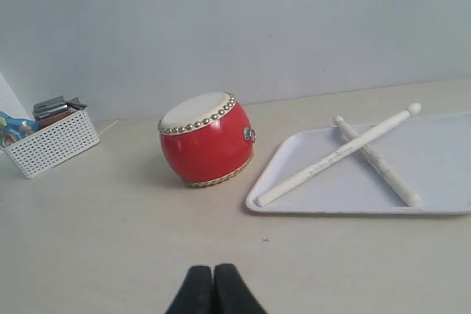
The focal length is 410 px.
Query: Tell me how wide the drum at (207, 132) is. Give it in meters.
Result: 0.136
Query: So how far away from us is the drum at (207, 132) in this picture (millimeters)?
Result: 565
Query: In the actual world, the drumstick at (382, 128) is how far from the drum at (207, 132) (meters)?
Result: 0.223
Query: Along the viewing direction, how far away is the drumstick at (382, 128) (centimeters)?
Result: 50.9
